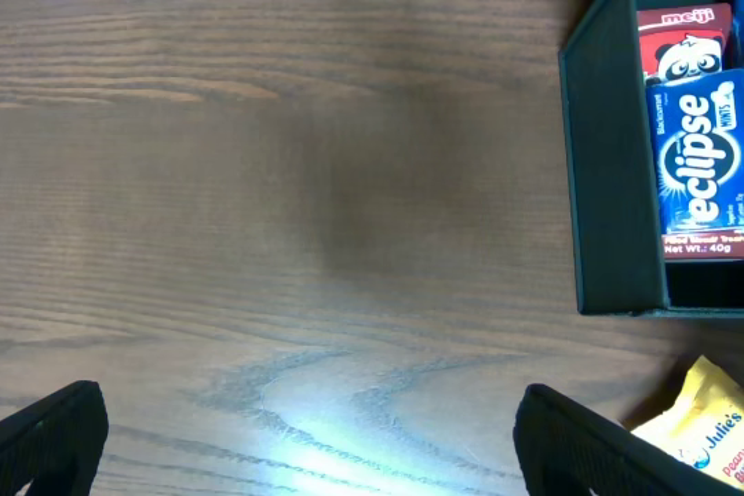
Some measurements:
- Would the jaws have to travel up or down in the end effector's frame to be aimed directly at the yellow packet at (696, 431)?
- Down
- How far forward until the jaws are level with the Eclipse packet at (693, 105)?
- 15.4 cm
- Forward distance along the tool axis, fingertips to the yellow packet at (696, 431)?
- 10.7 cm
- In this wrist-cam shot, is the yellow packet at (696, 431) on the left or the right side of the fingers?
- Right
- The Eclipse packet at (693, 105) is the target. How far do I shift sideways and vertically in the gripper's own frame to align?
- Right 18.9 cm; up 4.0 cm
